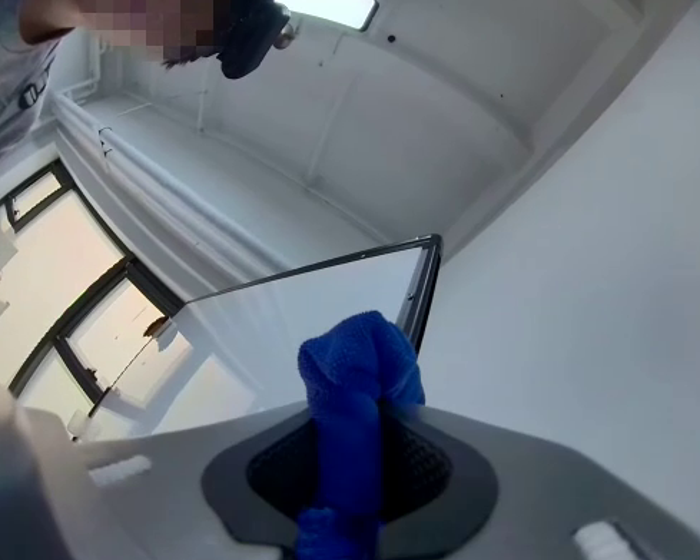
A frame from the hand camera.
the depth at point (183, 156) in meters? Answer in a sentence.
The range from the camera to point (183, 156) is 1.70 m.
Distance of point (488, 191) from the lens in meters? Answer in a sentence.
Relative to the camera, point (488, 191) sits at a depth of 1.50 m.
Nearer to camera: point (551, 317), or point (408, 178)? Answer in a sentence.
When point (551, 317) and point (408, 178) are compared by distance to the camera, the closer is point (551, 317).
How far off is point (258, 153) from whoever took this picture in meters? Answer in a sentence.
The distance between the camera and point (258, 153) comes out to 2.03 m.
Between point (163, 212) and point (477, 208), which is at greater depth? Answer in a sentence.
Between point (477, 208) and point (163, 212), the one that lies farther from the camera is point (477, 208).
